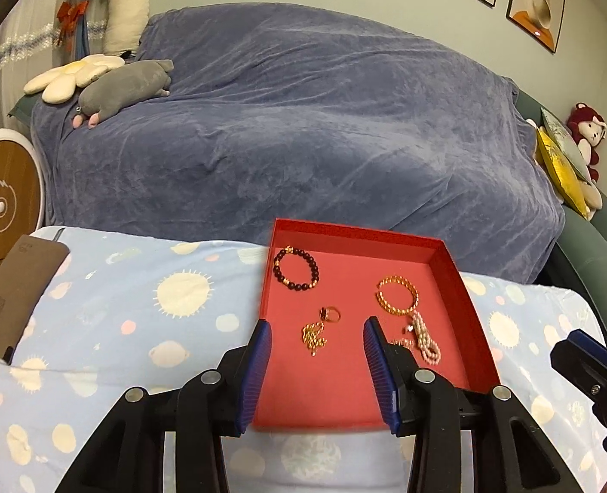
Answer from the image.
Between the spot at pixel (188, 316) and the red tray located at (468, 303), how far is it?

322 mm or so.

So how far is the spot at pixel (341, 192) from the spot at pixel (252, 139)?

~287 mm

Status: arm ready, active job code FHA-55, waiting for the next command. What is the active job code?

The active job code is FHA-55.

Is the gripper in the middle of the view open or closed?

Open

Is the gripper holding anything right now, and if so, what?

No, there is nothing held between its fingers.

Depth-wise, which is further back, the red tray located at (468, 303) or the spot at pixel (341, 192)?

Farther: the spot at pixel (341, 192)

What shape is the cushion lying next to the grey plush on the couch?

A flower

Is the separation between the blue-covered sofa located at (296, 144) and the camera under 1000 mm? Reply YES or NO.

YES

